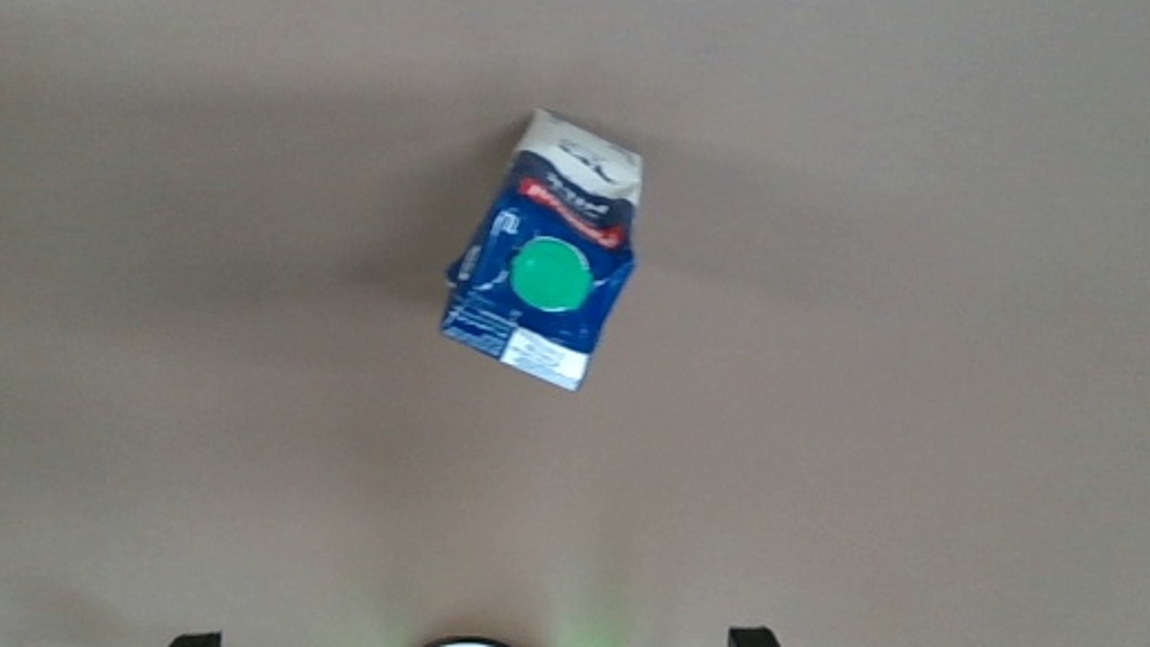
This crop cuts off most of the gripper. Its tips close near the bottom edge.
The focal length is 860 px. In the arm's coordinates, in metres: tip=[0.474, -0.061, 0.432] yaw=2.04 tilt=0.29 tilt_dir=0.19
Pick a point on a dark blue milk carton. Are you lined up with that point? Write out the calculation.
Dark blue milk carton: at (544, 268)
Where the gripper would land: (546, 258)
Gap right in the image: about -0.001 m
Gap up in the image: about -0.004 m
Image right, in the arm's axes = (cos(yaw), sin(yaw)) = (cos(2.04), sin(2.04)) = (-0.452, 0.892)
Image up, in the arm's axes = (-sin(yaw), cos(yaw)) = (-0.892, -0.452)
Move = gap right * image right + gap up * image up = -0.001 * (-0.452, 0.892) + (-0.004) * (-0.892, -0.452) = (0.004, 0.001) m
New position = tip + move = (0.474, -0.061) + (0.004, 0.001) = (0.478, -0.060) m
Distance to move = sqrt(0.004^2 + 0.001^2) = 0.004 m
Lined up (within 0.02 m)? 0.004 < 0.02, so yes
